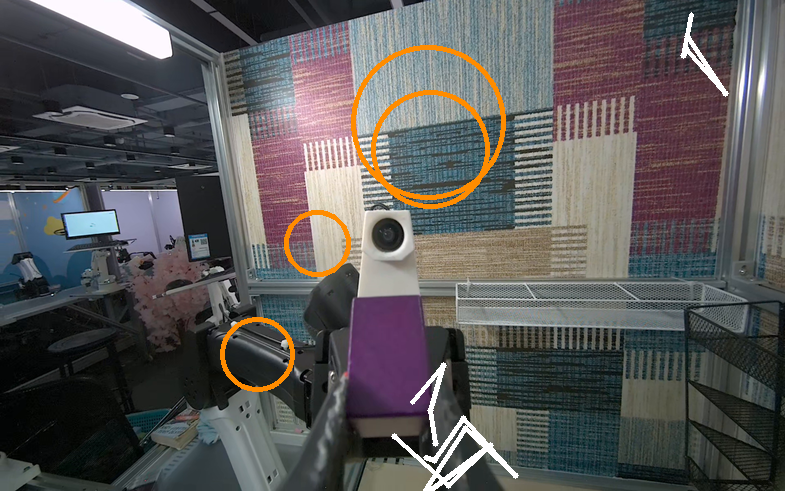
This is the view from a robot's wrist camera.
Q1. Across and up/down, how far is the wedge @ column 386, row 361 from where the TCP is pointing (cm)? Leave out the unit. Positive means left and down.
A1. -0.1, -0.9

